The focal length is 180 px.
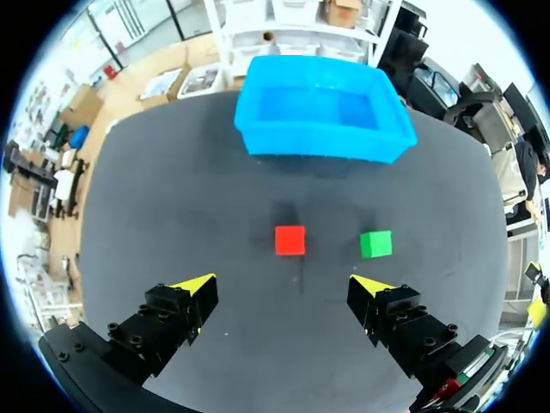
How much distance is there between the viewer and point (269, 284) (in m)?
0.205

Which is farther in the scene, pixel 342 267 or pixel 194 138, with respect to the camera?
pixel 194 138

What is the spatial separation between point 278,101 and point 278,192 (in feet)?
0.536

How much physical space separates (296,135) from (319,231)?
0.388ft

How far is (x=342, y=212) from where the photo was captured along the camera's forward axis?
0.741 ft

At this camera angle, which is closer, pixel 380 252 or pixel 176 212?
pixel 380 252

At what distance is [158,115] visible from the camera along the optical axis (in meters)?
0.267

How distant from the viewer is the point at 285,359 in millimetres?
181

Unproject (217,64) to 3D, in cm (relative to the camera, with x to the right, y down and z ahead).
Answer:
(-52.9, -119.2, 104.8)

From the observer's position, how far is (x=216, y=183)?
0.766 feet

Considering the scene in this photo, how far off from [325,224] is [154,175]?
0.271 meters

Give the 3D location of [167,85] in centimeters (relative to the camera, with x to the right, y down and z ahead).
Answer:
(-84.6, -91.4, 88.6)

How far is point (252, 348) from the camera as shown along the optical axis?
7.26 inches

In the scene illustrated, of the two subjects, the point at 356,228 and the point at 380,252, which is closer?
the point at 380,252

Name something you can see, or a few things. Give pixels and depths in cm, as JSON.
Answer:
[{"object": "red cube", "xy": [290, 239], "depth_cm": 19.0}, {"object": "green cube", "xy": [375, 243], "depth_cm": 18.9}]

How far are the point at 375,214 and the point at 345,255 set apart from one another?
7.3 cm

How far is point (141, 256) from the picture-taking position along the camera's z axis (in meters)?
0.205

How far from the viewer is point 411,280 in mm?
203
